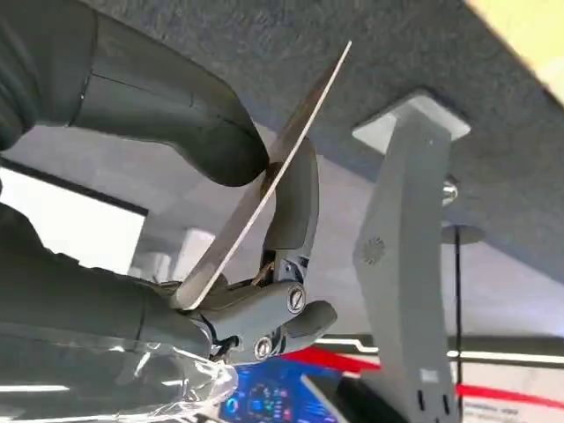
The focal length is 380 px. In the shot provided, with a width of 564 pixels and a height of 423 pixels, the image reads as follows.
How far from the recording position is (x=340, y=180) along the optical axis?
1855 mm

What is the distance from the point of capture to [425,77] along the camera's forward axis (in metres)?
1.197

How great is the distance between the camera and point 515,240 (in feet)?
7.406

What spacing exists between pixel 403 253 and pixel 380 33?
62.5 cm

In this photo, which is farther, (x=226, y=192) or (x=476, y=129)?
(x=226, y=192)

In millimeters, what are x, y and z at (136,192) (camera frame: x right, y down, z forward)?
(-917, -119, 2345)

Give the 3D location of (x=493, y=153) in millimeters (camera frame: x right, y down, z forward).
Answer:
(817, -224, 1521)

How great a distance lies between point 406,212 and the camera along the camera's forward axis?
1.196 m

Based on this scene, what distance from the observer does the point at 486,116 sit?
52.51 inches

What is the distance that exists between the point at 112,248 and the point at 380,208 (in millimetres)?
1826

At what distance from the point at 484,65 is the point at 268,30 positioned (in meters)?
0.631

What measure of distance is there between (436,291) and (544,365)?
444.1cm

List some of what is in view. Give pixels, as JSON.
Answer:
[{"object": "card", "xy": [266, 185]}]

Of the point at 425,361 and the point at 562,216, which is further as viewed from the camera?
the point at 562,216

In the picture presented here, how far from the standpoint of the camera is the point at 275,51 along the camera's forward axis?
3.854 feet

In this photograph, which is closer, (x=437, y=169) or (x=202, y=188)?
(x=437, y=169)

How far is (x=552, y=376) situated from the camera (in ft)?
14.427

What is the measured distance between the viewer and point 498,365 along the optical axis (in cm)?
482.0
